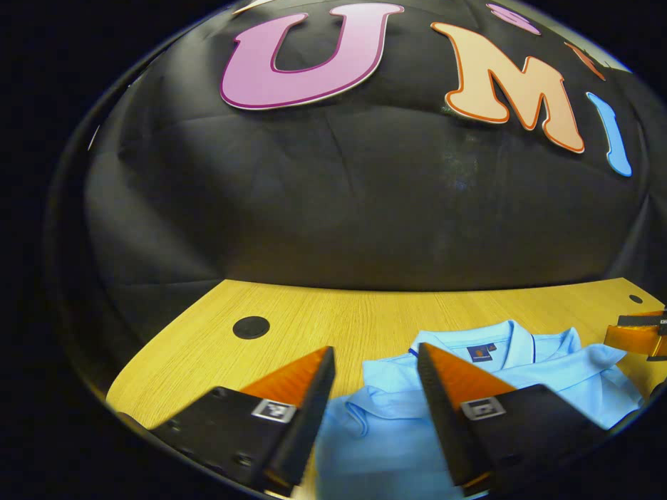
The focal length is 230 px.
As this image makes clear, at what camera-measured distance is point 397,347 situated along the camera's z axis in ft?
0.81

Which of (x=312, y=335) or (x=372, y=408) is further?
(x=312, y=335)

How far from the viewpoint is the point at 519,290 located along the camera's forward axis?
1.073 ft

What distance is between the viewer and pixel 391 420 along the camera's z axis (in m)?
0.14

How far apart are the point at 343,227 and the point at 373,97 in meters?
0.23

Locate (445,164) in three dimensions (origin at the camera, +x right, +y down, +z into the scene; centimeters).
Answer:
(15.4, -14.2, 27.5)

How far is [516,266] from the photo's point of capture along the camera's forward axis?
1.012 feet

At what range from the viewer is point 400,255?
1.114ft

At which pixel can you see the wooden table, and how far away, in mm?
(319, 313), 328 mm

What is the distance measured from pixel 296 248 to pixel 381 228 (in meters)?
0.14

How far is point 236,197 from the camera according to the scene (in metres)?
0.34

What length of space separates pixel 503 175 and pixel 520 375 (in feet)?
1.04

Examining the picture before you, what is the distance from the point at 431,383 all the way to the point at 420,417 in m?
0.09

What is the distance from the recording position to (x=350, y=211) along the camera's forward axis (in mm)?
324

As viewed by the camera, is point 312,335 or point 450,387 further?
point 312,335

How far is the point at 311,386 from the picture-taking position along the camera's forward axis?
101 mm

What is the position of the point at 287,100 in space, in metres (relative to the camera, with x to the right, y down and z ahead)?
(-0.083, -0.253, 0.269)

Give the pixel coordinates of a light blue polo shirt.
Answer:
[533, 365]

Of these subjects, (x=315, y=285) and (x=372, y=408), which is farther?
(x=315, y=285)
